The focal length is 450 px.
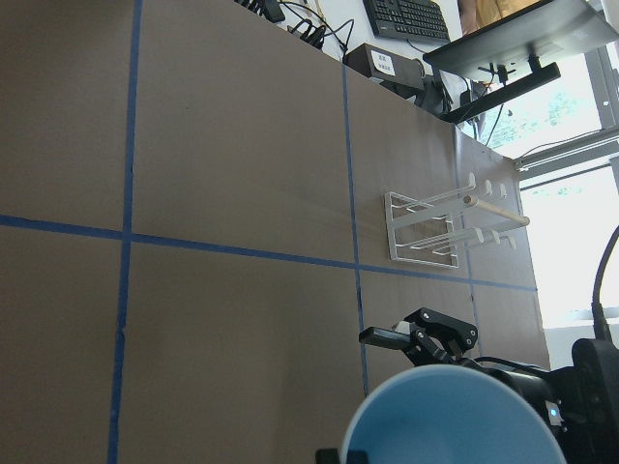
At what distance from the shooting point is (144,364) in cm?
48.3

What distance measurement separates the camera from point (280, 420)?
589 mm

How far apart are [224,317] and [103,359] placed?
5.94 inches

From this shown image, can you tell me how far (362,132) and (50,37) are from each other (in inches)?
21.04

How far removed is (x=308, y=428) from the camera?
0.619 meters

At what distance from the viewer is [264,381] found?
0.585 m

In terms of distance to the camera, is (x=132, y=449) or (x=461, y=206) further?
(x=461, y=206)

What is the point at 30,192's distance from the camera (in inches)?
17.44

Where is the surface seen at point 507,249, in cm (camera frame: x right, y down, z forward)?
(53.5, 4.1, 122.1)

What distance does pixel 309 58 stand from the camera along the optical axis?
0.799 meters

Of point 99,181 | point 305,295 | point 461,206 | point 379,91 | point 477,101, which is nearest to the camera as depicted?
point 99,181

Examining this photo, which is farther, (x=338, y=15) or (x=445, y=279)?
(x=338, y=15)

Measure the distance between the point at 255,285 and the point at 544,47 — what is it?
94.6 cm

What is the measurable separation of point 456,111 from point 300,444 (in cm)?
100.9

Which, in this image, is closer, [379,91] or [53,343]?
[53,343]

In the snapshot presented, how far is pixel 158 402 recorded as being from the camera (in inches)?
19.11

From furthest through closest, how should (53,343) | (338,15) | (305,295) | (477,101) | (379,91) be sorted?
1. (477,101)
2. (338,15)
3. (379,91)
4. (305,295)
5. (53,343)

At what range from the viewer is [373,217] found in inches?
32.68

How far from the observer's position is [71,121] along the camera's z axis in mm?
486

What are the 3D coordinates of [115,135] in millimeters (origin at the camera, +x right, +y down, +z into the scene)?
(-224, -114, 517)

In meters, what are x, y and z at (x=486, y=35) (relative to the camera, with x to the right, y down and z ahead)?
(0.374, -0.425, 0.955)

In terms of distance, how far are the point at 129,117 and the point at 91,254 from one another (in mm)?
173

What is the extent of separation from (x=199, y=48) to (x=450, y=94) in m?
0.948
